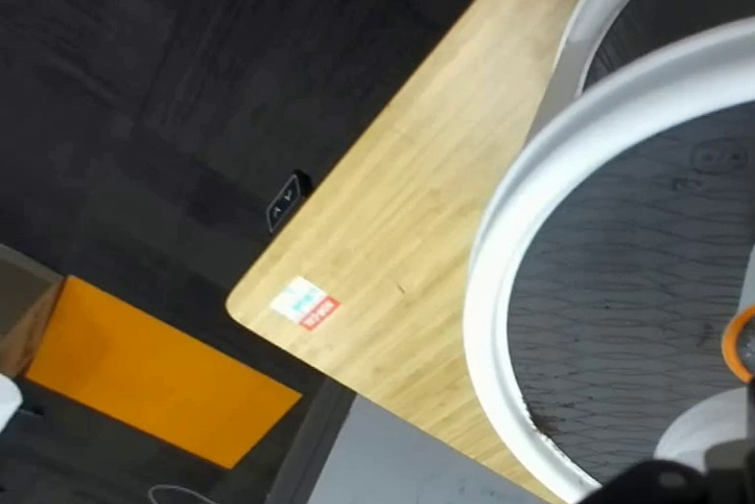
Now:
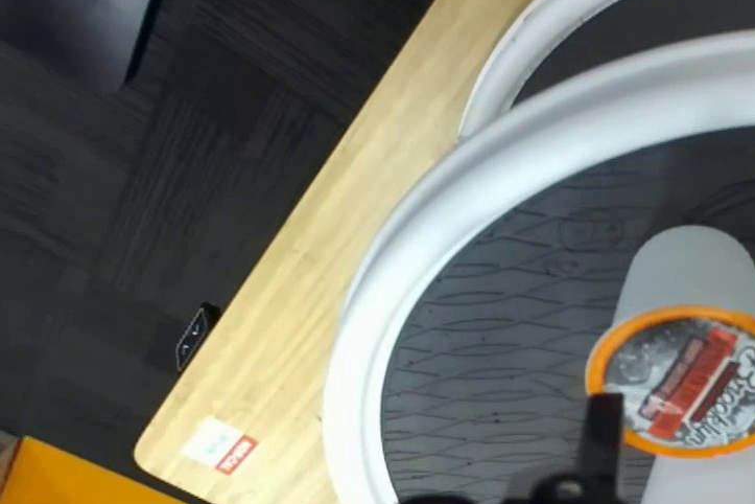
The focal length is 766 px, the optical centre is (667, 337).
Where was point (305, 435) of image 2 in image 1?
[384, 301]
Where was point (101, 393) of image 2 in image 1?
[143, 240]
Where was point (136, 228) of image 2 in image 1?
[181, 79]
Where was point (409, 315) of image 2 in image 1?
[549, 215]
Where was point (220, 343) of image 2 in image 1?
[316, 210]
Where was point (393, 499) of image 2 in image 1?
[506, 365]
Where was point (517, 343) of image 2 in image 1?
[636, 245]
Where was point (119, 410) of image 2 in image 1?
[160, 258]
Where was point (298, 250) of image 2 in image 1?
[397, 131]
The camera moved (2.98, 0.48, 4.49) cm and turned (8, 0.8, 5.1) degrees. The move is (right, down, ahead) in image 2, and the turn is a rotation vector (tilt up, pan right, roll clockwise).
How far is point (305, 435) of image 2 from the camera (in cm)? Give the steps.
Match in image 1: (384, 301)
Lens distortion: small
With the camera's turn undone = (384, 301) rotated by (-8, -0.8, -5.1) degrees = (373, 434)
Shift in x = 373 - 305 = 68 px
Pixels from centre = 373 - 667 = -294 px
Depth = (focal length · move right - pixels from centre · move ahead) / shift = (766 · 2.98 - (-294) · 4.49) / 68 = (2282.68 - (-1320.06)) / 68 = 3602.74 / 68 = 53.0 cm
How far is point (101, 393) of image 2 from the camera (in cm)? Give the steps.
Match in image 1: (143, 240)
Lens distortion: small
With the camera's turn undone = (143, 240) rotated by (-8, -0.8, -5.1) degrees = (127, 395)
Shift in x = 127 - 101 = 26 px
Pixels from centre = 127 - 667 = -540 px
Depth = (focal length · move right - pixels from centre · move ahead) / shift = (766 · 2.98 - (-540) · 4.49) / 26 = (2282.68 - (-2424.6)) / 26 = 4707.28 / 26 = 181.0 cm
